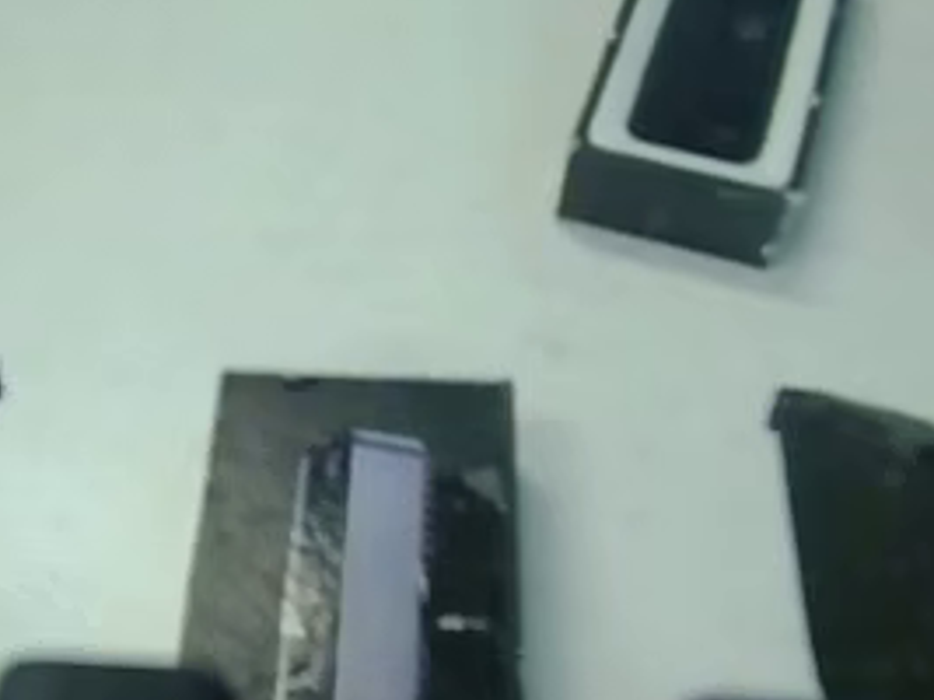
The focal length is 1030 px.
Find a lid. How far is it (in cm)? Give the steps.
Pixel: (365, 561)
Opposite edges: (196, 564), (514, 573)
Apparent size = sqrt((514 - 196)**2 + (573 - 564)**2) = 318 px
Physical size ~ 5.7 cm
Depth = focal length * physical size / apparent size = 1030 * 5.7 / 318 = 18.5 cm
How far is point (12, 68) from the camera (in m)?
0.29
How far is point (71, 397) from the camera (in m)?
0.23
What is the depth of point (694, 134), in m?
0.24
